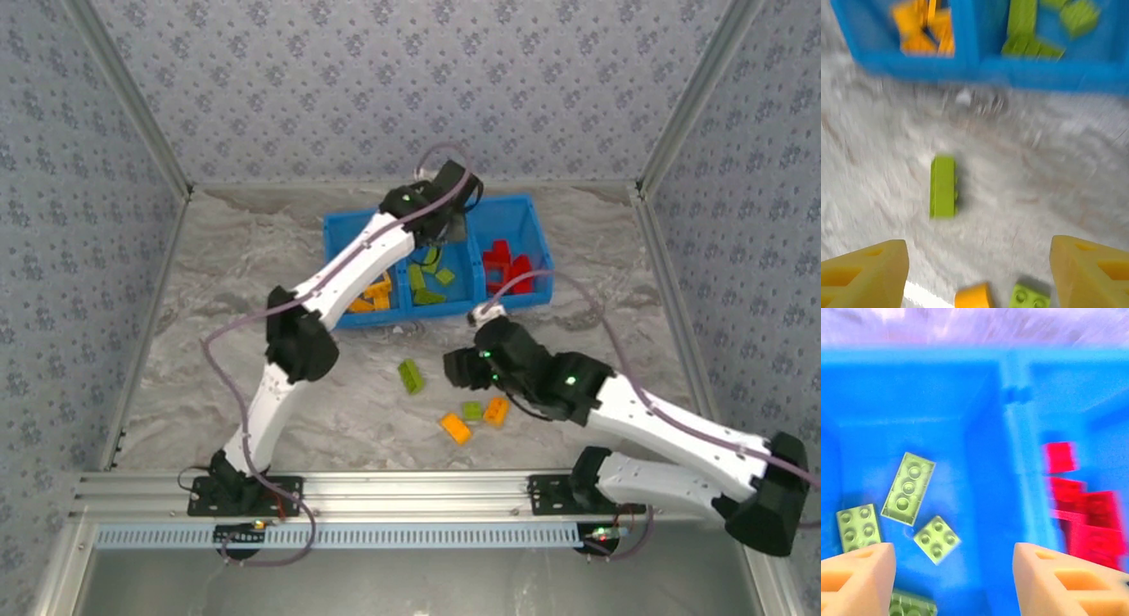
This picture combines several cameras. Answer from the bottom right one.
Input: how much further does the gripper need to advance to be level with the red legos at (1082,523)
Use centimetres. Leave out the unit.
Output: 12.5
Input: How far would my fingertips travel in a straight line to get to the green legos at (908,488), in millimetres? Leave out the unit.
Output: 156
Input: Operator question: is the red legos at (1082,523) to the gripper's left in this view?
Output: No.
